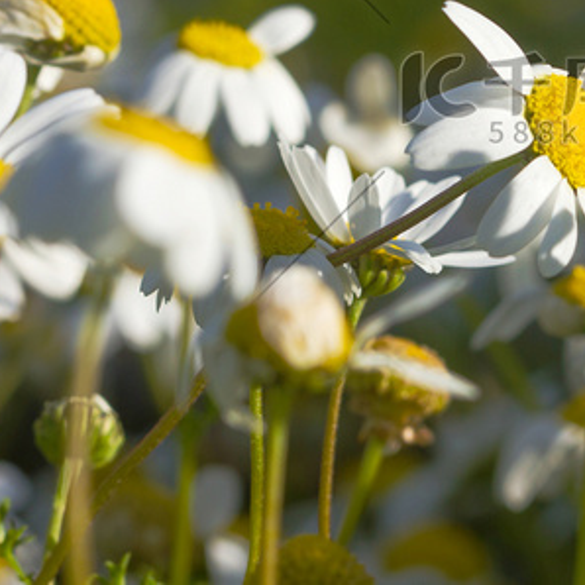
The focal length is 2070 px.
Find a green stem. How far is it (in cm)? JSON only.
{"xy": [423, 211], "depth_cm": 15.3}
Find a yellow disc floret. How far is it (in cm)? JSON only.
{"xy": [67, 2], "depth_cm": 17.5}
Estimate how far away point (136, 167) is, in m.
0.135
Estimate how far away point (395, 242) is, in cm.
16.2
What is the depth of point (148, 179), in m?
0.135
